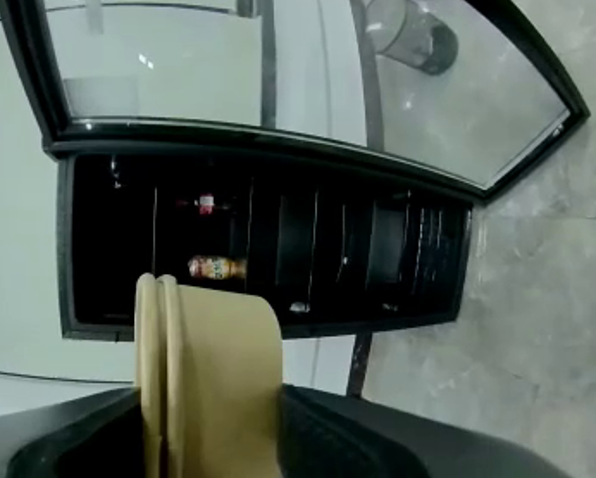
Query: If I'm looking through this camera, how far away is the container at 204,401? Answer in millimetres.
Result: Depth: 73mm.
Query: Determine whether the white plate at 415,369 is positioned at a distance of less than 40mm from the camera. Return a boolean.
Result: I can't spot any white plate.
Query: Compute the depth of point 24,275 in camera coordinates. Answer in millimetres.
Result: Maybe 664mm.
